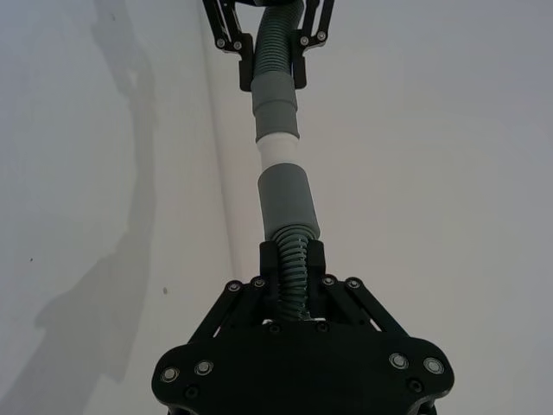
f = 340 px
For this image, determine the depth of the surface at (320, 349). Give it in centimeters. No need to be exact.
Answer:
Its depth is about 11 cm.
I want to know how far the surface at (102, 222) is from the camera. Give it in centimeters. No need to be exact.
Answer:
The surface at (102, 222) sits about 22 cm away.
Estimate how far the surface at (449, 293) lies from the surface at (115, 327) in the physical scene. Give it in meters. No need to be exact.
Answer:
I get 0.38 m.
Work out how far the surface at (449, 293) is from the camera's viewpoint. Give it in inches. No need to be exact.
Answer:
Roughly 17 in from the viewpoint.
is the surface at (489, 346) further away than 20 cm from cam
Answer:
yes
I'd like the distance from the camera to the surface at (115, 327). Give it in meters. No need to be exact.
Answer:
Approximately 0.21 m.
